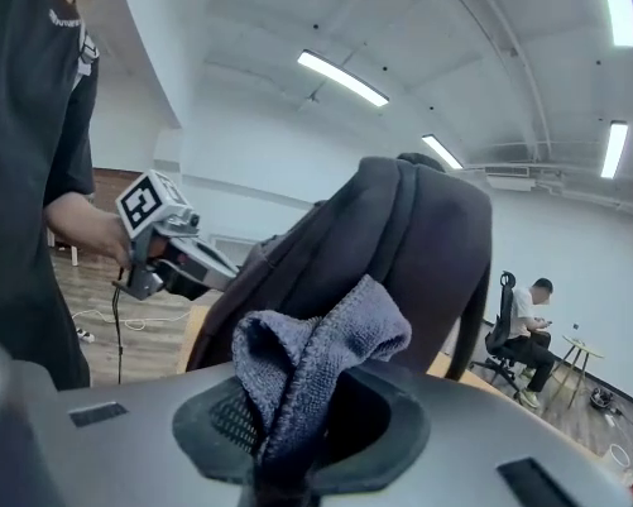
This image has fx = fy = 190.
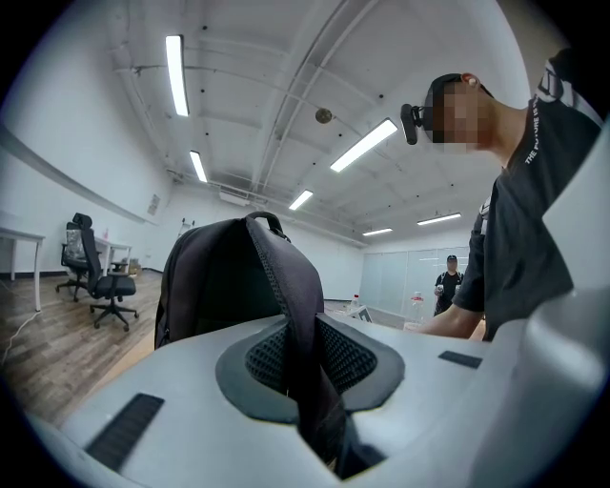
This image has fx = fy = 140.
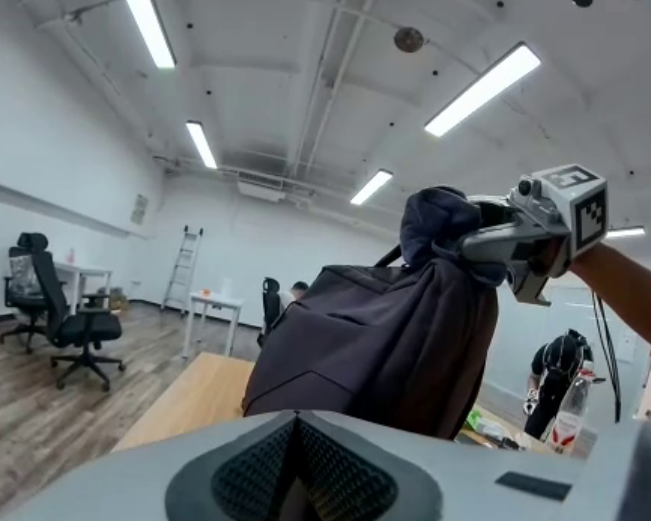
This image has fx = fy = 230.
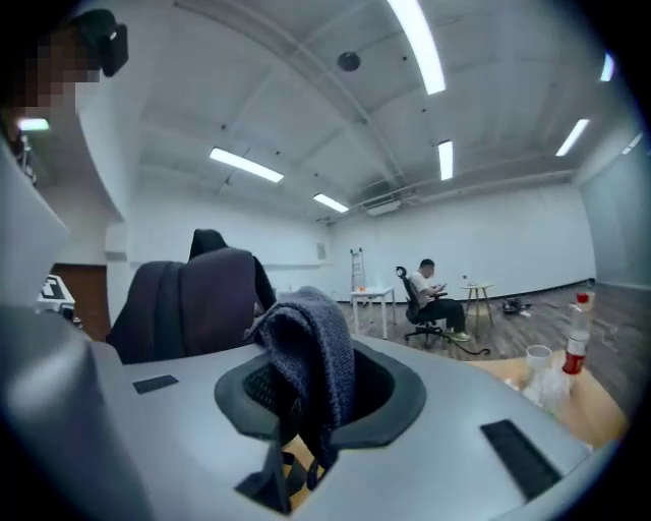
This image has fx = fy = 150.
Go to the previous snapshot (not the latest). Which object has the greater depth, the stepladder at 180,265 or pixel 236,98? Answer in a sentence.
Out of the stepladder at 180,265 and pixel 236,98, the one further from the camera is the stepladder at 180,265.
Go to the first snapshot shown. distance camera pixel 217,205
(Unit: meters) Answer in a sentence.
Pixel 217,205 is at a depth of 2.92 m.
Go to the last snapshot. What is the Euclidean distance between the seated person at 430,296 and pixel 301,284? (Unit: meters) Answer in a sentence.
The direct distance between the seated person at 430,296 and pixel 301,284 works out to 3.48 m.
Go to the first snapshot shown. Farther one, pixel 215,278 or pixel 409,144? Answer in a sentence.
When pixel 215,278 and pixel 409,144 are compared by camera distance, the farther is pixel 409,144.
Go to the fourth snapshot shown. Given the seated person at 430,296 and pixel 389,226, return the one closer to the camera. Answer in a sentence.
From the camera's viewpoint, the closer of the seated person at 430,296 and pixel 389,226 is the seated person at 430,296.
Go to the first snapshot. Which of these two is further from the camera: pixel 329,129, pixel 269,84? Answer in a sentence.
Of pixel 329,129 and pixel 269,84, the camera is farther from pixel 329,129.
